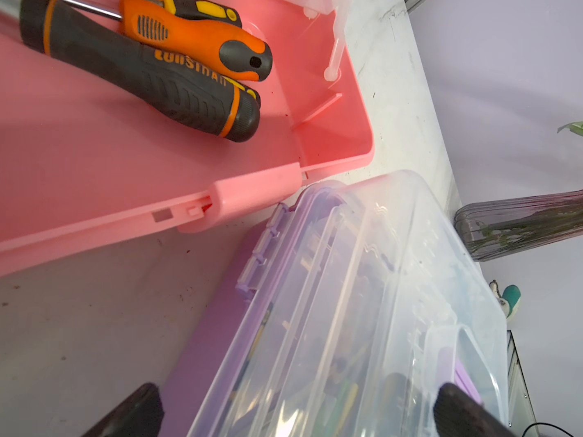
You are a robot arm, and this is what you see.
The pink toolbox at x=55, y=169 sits 15 cm from the gripper's fingertips.
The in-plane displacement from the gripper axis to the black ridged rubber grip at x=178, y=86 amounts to 7 cm left and 9 cm up.
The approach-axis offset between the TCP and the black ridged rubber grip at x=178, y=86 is 11 cm.
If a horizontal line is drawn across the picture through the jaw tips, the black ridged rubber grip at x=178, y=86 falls above it.
